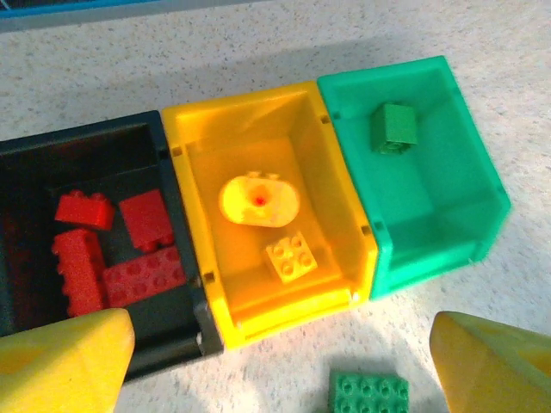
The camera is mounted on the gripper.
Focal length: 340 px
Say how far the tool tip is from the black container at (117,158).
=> 23.0 cm
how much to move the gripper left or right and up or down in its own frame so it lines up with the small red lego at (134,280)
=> 11.5 cm to the left; 9.8 cm down
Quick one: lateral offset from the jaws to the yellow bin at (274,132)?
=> 0.7 cm to the left
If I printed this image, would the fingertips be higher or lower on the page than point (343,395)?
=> higher
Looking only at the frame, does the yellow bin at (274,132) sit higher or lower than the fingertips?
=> higher
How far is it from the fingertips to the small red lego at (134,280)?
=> 20.4 cm
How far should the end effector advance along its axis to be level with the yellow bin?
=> 23.9 cm
